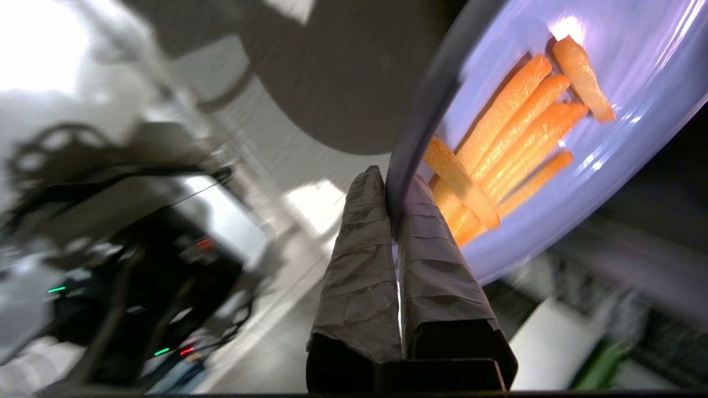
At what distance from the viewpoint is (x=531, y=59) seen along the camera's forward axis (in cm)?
14.4

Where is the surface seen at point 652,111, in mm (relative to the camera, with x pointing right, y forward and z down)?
(162, 193, -50)

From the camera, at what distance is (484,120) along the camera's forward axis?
0.499ft

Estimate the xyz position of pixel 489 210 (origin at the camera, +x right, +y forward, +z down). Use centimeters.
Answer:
(6.4, 17.0, 0.3)

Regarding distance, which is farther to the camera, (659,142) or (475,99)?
(659,142)

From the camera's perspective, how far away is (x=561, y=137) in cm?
17.3

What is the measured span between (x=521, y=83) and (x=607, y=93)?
6.8cm

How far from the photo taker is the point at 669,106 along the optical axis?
0.189 meters

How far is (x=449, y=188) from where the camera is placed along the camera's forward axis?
15.8 cm

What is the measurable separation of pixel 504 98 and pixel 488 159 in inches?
1.10

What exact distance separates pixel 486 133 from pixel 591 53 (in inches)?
2.35

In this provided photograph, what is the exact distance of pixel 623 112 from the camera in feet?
0.634

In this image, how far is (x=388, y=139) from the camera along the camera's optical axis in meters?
0.272

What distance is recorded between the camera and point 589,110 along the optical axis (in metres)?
0.174

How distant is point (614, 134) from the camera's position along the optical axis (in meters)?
0.201

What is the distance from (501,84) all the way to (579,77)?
4.2 cm

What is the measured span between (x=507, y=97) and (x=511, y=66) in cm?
1.2

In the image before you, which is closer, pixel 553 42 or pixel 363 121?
pixel 553 42

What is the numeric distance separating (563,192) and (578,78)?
8.5 centimetres

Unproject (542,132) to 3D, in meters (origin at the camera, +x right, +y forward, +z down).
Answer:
(0.088, 0.167, -0.033)
